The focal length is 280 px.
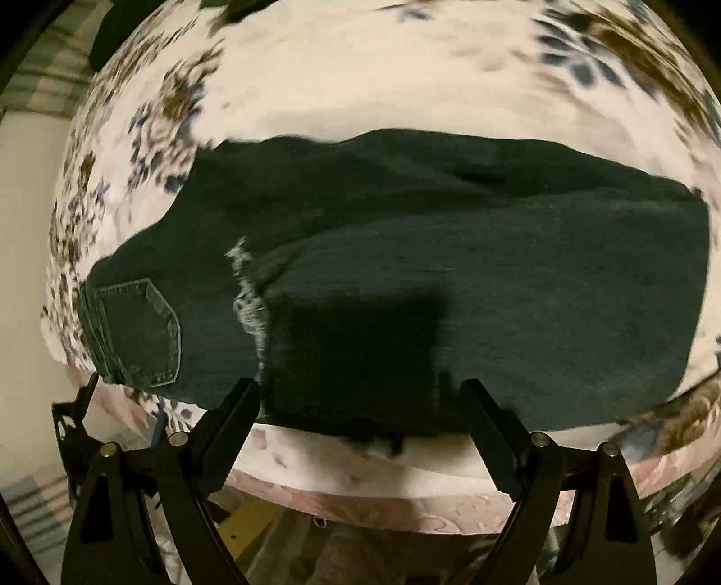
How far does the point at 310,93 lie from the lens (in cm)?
13.4

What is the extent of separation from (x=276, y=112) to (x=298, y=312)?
0.432ft

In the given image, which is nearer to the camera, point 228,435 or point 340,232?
point 228,435

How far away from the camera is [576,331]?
9.3 centimetres

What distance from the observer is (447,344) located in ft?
0.362

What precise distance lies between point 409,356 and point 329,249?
58mm

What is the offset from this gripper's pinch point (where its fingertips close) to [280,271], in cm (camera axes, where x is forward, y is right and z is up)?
(0.1, -3.9, 5.3)

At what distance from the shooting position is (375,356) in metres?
0.119

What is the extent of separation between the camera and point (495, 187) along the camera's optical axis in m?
0.103

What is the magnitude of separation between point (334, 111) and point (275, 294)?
0.109 m

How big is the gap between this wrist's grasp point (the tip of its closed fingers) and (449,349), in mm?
45

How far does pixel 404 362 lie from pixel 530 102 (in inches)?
5.98

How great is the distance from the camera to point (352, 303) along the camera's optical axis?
120 millimetres

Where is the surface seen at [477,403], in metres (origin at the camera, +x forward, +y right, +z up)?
(0.088, 0.042, -0.035)

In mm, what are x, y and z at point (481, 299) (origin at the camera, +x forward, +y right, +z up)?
(105, 50, 3)

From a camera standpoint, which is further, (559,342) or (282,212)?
(282,212)

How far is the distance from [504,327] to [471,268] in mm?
28

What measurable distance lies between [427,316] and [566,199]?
85 mm

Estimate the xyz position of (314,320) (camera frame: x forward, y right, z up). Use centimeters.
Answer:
(12.6, -2.0, -0.7)

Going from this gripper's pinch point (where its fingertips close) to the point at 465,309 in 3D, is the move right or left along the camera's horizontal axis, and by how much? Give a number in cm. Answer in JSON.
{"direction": "right", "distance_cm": 4.2}

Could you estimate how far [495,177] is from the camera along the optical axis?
0.102 metres

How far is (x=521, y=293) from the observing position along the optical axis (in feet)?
0.329

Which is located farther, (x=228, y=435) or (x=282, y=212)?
(x=282, y=212)

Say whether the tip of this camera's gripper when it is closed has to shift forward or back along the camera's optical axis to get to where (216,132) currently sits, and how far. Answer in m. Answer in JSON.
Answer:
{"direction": "forward", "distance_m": 0.031}

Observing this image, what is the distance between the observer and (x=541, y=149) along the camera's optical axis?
0.094m
